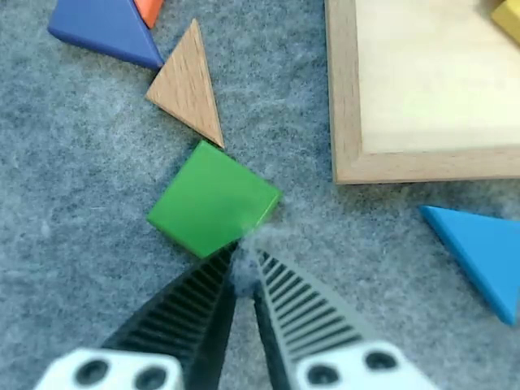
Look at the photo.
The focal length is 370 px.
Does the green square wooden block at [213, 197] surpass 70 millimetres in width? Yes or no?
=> No
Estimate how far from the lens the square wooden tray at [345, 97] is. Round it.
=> Looks like 13 centimetres.
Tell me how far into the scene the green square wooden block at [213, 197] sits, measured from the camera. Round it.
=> The green square wooden block at [213, 197] sits about 13 centimetres away.
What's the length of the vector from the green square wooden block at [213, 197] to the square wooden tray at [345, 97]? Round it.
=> It's about 6 centimetres.
